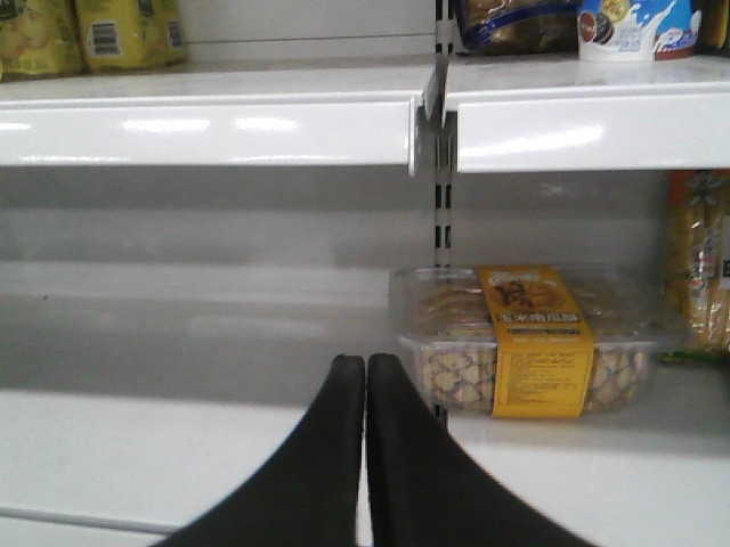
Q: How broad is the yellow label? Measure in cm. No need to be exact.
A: 7 cm
